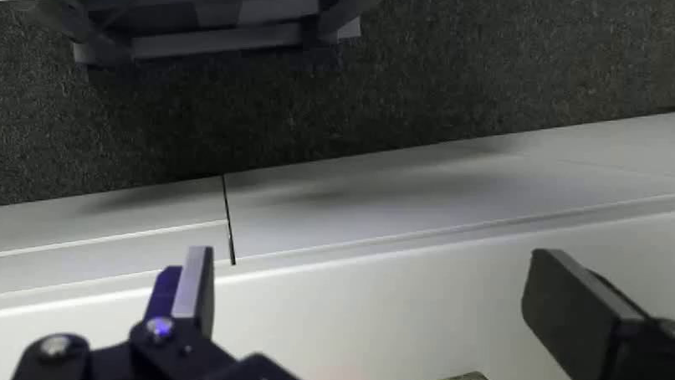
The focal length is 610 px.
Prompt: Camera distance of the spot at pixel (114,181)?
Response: 131 centimeters

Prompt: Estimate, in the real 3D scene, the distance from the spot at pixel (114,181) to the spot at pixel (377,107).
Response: 62 centimeters

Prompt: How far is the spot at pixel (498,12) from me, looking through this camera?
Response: 148 centimeters

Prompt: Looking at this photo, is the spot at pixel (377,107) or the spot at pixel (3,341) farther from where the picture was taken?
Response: the spot at pixel (377,107)

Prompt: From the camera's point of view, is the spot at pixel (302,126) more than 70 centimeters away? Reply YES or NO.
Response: YES

